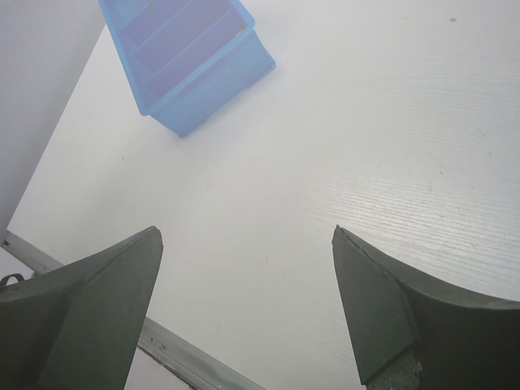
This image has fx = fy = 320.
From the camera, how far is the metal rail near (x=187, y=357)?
Approximately 40.1 cm
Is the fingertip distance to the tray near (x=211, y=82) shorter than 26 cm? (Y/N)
N
